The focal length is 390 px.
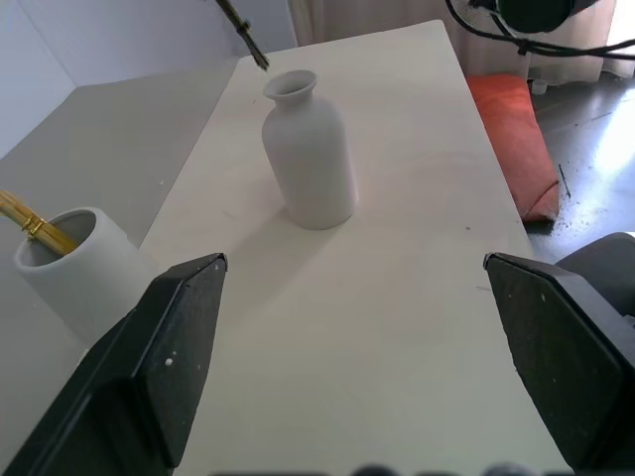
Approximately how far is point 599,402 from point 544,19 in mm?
322

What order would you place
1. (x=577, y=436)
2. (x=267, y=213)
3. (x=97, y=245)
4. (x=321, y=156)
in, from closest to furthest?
1. (x=577, y=436)
2. (x=97, y=245)
3. (x=321, y=156)
4. (x=267, y=213)

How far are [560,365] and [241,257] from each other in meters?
0.338

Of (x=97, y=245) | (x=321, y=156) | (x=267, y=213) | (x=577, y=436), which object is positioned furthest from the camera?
(x=267, y=213)

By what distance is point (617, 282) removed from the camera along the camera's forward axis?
366mm

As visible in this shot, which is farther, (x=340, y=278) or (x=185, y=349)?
(x=340, y=278)

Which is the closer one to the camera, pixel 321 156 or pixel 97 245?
pixel 97 245

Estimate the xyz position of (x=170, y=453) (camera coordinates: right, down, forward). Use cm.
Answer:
(-2.6, 3.7, 6.8)

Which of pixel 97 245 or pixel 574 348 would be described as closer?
pixel 574 348

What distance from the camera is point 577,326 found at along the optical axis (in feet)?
0.222

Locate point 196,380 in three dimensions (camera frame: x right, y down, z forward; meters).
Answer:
(-0.024, 0.029, 0.079)

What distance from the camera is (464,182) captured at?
0.391m

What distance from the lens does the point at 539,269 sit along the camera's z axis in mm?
80

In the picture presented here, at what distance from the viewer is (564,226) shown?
4.078 ft

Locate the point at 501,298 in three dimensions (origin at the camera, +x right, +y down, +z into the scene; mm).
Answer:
(45, 14, 94)

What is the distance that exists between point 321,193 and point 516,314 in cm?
28.5

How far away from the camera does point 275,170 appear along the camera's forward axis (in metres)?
0.352

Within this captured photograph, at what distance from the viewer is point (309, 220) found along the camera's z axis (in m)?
0.384

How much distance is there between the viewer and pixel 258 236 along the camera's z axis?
40.4 cm

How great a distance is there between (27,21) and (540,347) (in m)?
1.011

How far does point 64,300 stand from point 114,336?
209 mm

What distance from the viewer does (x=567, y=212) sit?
127.6 centimetres
